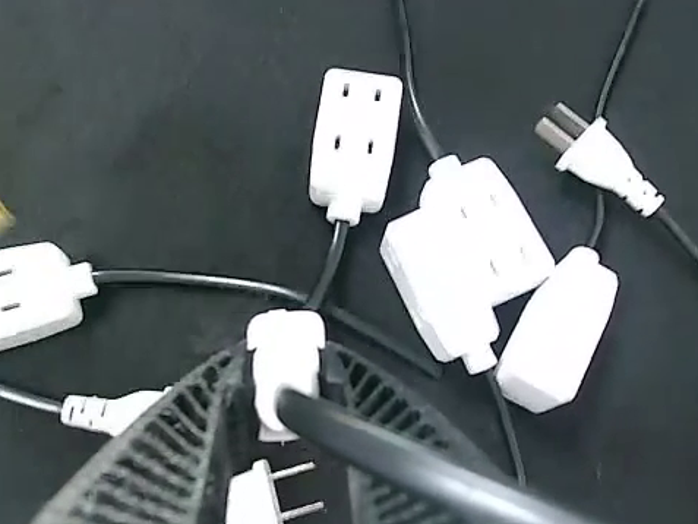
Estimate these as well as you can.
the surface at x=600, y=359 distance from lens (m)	0.233
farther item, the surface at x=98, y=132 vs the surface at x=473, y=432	surface at x=98, y=132
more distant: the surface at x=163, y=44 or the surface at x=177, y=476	surface at x=163, y=44
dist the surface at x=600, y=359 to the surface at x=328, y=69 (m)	0.153
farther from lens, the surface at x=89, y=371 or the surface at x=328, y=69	surface at x=328, y=69
